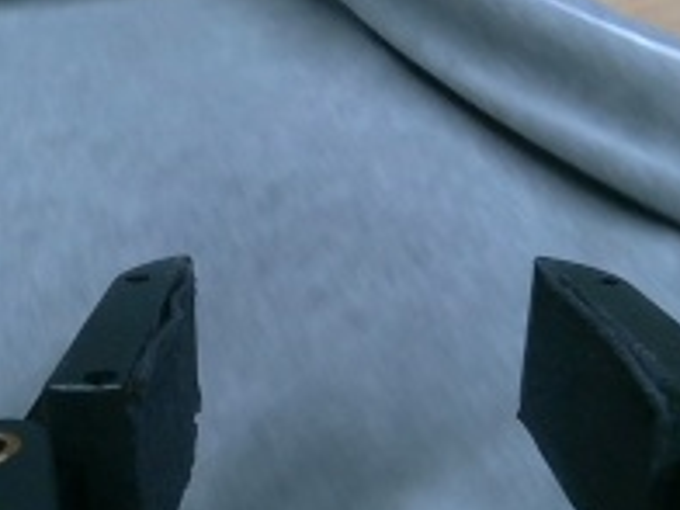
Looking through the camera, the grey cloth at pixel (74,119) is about 0.178 m away.
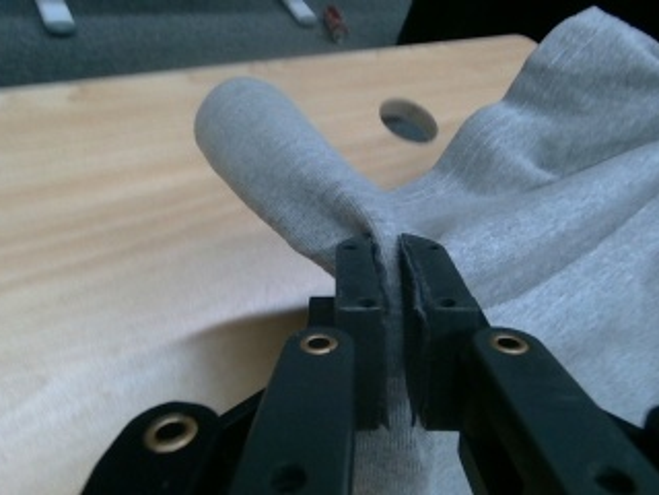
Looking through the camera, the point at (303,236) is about 0.120 m away.
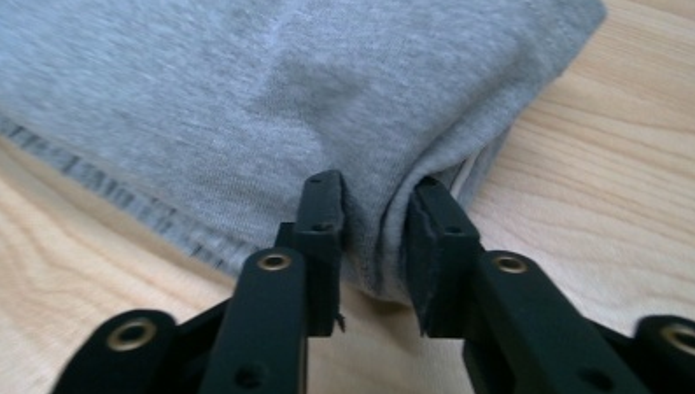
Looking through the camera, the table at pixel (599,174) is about 0.129 m away.
